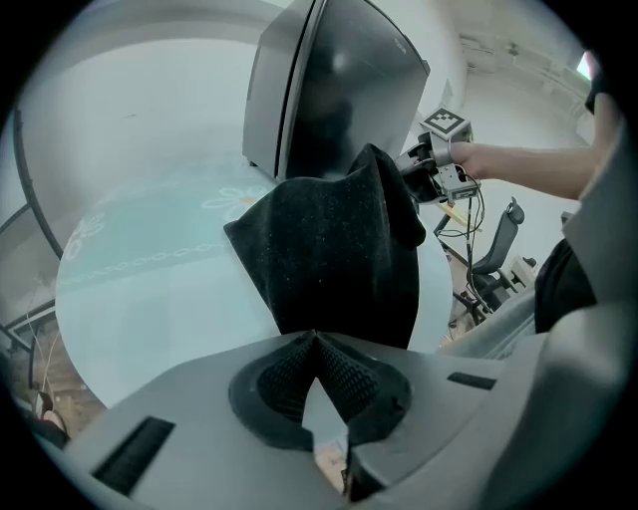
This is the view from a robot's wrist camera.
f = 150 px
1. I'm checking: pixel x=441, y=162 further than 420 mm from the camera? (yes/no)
no
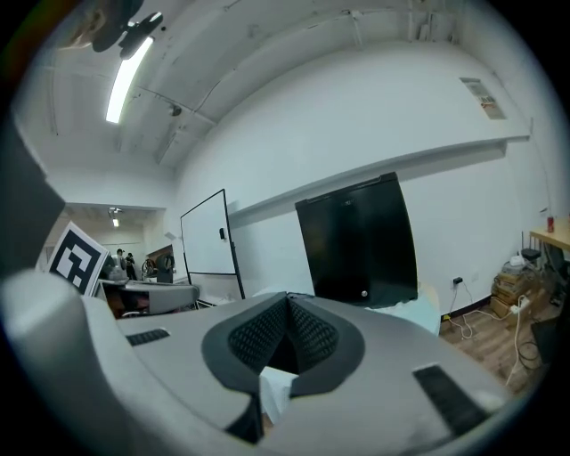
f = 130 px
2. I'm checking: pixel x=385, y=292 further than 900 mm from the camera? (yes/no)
no
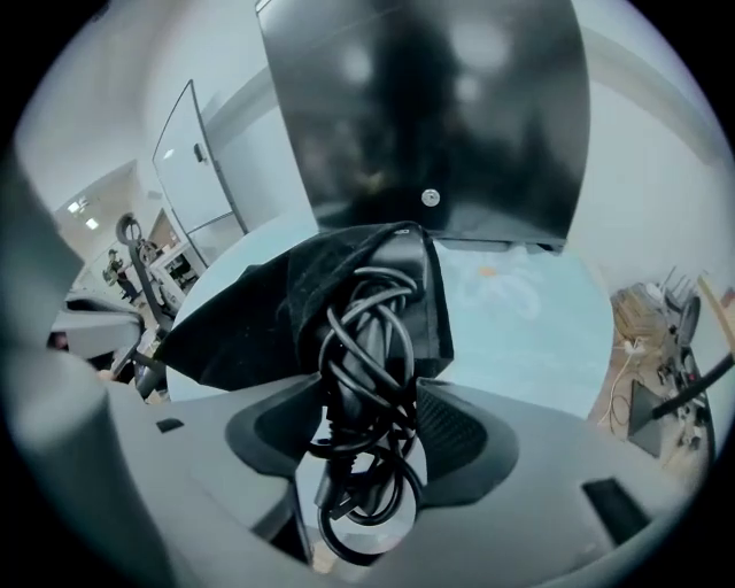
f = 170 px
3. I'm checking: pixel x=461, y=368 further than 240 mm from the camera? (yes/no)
no
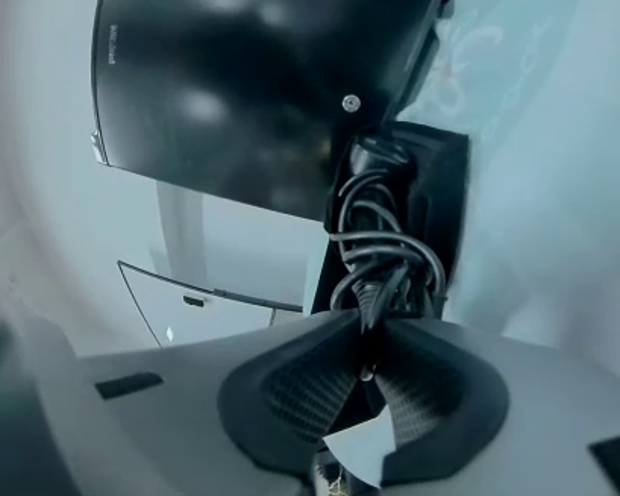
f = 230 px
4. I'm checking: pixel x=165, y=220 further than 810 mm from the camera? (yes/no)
yes
